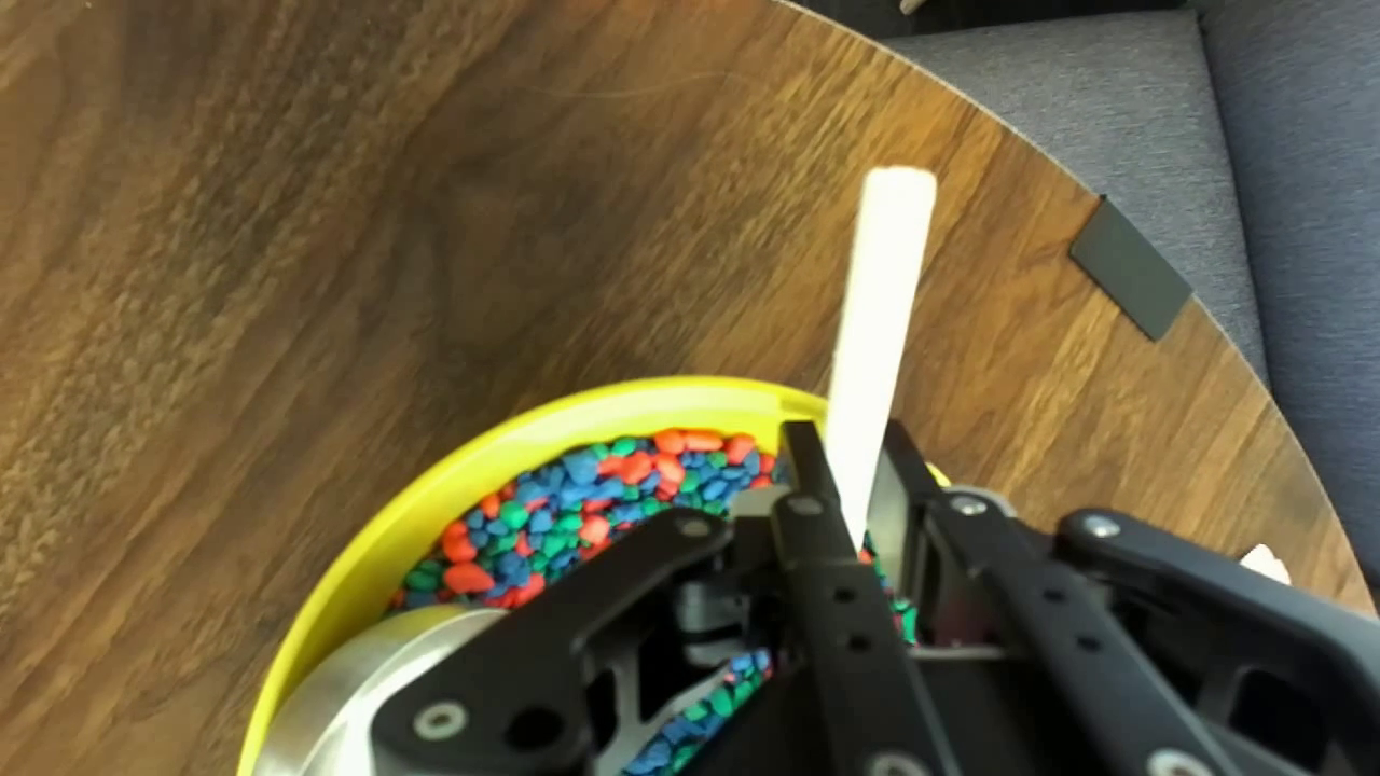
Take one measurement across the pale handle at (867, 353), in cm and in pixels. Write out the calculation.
Real span ~ 1.2 cm
Opposite edges: (835, 347), (900, 360)
Apparent span = sqrt((900 - 835)**2 + (360 - 347)**2) = 66 px
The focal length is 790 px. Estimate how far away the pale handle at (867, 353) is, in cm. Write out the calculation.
Distance = focal length * real span / apparent span = 790 * 1.2 / 66 = 14.4 cm
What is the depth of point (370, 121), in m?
0.210
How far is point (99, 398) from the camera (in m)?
0.193
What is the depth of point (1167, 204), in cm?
105.0
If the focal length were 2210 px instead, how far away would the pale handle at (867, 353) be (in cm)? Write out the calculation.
Distance = focal length * real span / apparent span = 2210 * 1.2 / 66 = 40.2 cm
